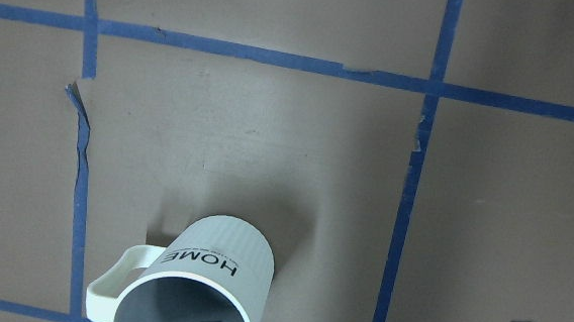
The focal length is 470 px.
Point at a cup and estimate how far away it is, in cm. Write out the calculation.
Position in the image: (212, 276)
Edges: (86, 289), (262, 306)
Size in pixels = √((262 - 86)² + (306 - 289)²) = 177 px
True size ≈ 10.9 cm
Distance = focal length · true size / size in pixels = 470 · 10.9 / 177 = 28.9 cm
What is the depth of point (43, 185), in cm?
36.0
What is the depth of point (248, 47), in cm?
32.5
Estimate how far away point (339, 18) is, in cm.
31.7
